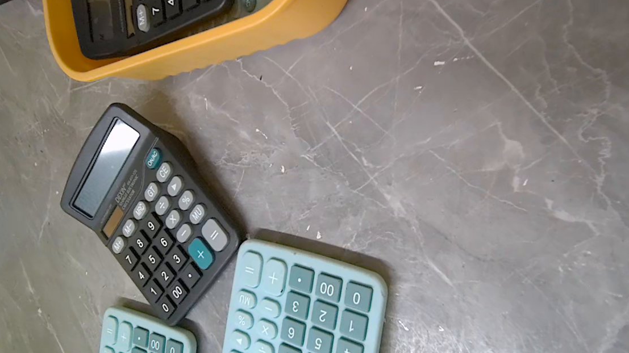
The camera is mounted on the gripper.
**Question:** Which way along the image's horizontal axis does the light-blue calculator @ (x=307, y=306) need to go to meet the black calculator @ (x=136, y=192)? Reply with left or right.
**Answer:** Left

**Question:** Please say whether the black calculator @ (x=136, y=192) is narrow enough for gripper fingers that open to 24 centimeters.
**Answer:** Yes

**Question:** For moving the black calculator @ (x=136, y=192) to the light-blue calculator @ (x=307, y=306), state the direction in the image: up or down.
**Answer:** Down

